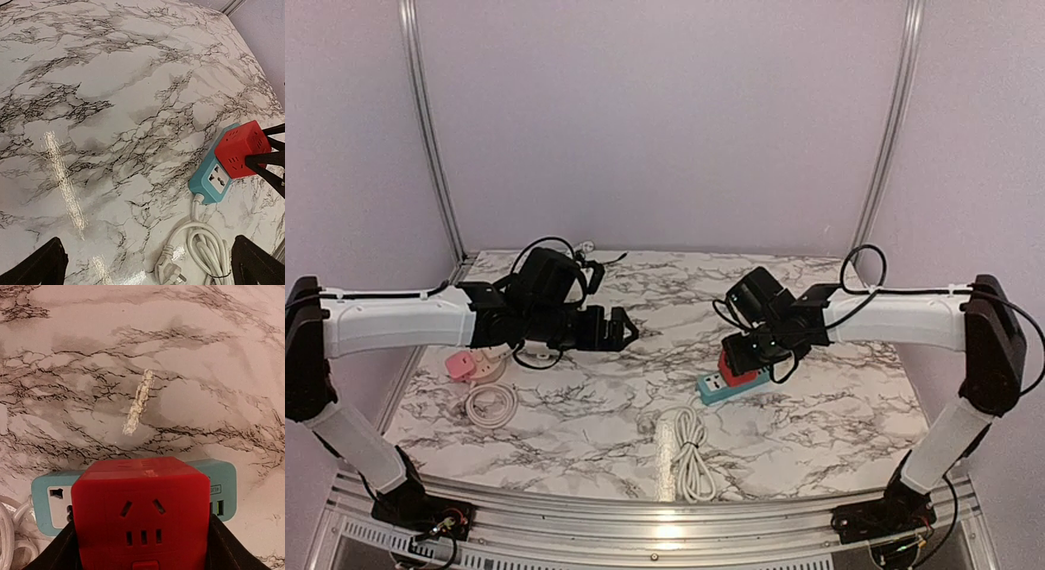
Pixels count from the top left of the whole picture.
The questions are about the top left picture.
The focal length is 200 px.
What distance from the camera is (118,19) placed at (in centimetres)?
34.6

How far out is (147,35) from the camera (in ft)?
1.192

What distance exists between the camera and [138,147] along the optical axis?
27.4 cm

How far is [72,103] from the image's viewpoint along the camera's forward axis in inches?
10.04

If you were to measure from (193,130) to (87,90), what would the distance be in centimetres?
18.1

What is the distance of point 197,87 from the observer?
0.369 meters

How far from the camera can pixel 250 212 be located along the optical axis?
0.328 meters

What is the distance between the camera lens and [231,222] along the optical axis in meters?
0.301

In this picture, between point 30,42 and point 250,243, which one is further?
point 30,42

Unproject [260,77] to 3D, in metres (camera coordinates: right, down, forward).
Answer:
(0.365, -0.202, 0.528)

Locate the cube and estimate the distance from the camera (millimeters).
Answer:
(241, 149), 247 millimeters

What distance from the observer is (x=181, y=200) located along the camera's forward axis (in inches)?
10.84

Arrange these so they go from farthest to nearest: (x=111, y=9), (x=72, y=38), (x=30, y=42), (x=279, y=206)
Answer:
1. (x=279, y=206)
2. (x=111, y=9)
3. (x=72, y=38)
4. (x=30, y=42)

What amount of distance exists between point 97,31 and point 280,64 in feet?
1.899

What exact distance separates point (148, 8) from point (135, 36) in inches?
5.31

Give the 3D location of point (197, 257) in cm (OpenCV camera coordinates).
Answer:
(7.8, 16.6, 25.0)

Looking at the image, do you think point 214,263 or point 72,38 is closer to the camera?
point 214,263

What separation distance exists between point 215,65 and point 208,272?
42.6 cm
